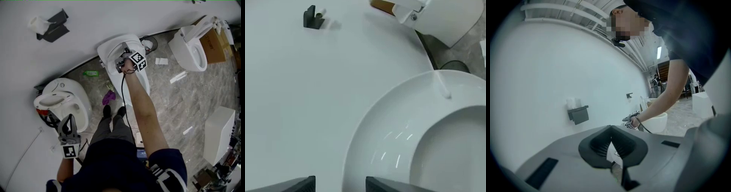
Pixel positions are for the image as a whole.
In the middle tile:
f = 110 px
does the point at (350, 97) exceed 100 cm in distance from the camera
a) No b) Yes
a) No
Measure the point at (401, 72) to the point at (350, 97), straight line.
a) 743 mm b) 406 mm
b) 406 mm
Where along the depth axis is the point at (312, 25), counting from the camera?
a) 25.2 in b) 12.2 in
a) 25.2 in
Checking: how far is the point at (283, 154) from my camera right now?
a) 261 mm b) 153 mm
a) 261 mm
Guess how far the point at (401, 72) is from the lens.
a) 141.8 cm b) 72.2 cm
b) 72.2 cm
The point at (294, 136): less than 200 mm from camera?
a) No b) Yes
a) No
